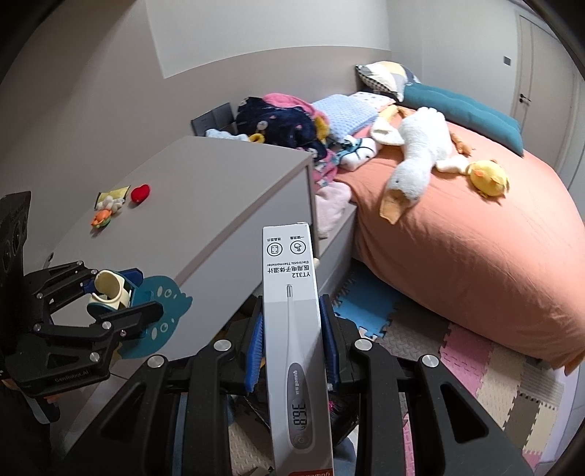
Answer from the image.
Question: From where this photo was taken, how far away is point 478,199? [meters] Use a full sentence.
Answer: Point 478,199 sits 0.656 meters from the camera.

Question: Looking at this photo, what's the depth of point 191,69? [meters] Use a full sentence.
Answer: Relative to the camera, point 191,69 sits at a depth of 0.497 meters.

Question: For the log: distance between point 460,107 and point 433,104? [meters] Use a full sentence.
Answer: The distance of point 460,107 from point 433,104 is about 0.226 meters.

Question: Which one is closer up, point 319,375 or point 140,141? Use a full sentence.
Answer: Comparing point 319,375 with point 140,141, the nearer to the camera is point 319,375.

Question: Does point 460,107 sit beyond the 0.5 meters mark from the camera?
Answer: Yes

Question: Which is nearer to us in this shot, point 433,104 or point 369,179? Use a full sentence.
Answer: Between point 433,104 and point 369,179, the one closer to the camera is point 369,179.

